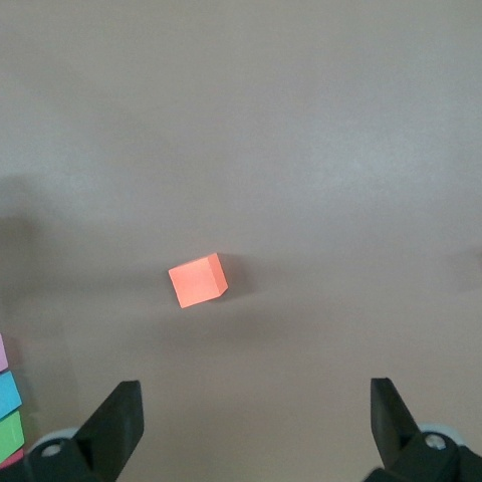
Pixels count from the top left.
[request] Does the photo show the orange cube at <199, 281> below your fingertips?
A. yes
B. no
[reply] B.
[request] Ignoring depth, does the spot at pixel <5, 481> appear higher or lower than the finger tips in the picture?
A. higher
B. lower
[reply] B.
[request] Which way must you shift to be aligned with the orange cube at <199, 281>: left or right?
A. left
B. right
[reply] A.
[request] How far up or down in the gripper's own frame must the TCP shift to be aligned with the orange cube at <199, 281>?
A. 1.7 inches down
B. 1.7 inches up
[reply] A.
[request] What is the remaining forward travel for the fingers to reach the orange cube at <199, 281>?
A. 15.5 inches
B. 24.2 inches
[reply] A.
